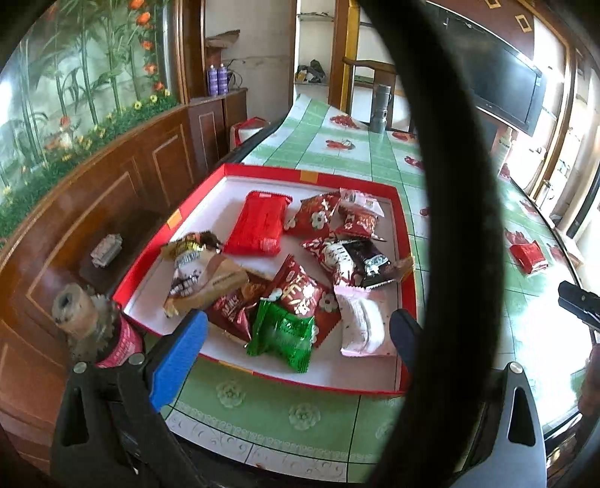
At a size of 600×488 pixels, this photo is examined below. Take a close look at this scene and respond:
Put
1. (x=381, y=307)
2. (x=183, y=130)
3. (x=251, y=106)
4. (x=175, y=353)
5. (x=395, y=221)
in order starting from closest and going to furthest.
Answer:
(x=175, y=353), (x=381, y=307), (x=395, y=221), (x=183, y=130), (x=251, y=106)

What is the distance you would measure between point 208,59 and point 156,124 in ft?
2.207

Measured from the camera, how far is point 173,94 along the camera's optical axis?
94.9 cm

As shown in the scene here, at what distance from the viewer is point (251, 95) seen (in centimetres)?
146.6

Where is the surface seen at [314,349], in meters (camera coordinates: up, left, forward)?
(-0.081, -0.013, 0.173)

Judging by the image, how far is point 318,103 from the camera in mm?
590

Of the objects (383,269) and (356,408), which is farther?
(383,269)

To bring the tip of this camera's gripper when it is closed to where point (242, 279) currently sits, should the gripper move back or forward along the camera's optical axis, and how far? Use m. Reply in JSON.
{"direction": "forward", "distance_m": 0.037}

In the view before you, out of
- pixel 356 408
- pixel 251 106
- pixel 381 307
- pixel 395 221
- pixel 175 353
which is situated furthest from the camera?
pixel 251 106

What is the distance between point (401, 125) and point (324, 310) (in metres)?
1.365

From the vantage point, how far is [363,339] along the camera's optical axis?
0.157 meters

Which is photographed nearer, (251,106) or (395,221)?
(395,221)

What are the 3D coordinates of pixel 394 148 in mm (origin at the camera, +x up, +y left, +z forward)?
(252, -246, 513)

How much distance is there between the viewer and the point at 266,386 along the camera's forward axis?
0.153 metres

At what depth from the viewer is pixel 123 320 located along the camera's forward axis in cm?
13.9

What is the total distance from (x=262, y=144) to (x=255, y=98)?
138.9 cm

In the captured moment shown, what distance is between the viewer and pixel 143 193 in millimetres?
895

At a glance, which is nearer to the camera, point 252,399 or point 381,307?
point 252,399

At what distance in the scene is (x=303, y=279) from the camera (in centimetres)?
19.0

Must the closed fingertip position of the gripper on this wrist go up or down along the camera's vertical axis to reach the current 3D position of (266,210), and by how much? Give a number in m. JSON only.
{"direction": "up", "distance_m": 0.079}

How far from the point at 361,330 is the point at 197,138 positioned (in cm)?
146.0

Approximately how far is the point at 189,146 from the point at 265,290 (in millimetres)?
1362

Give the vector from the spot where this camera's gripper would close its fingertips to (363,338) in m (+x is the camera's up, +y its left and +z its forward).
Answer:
(-0.032, -0.049, 0.027)

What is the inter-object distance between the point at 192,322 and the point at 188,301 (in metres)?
0.090

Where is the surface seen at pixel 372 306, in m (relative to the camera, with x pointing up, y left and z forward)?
(-0.049, -0.063, 0.183)

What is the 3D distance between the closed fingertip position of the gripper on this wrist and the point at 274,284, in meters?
0.057

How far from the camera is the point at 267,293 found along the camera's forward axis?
0.591ft
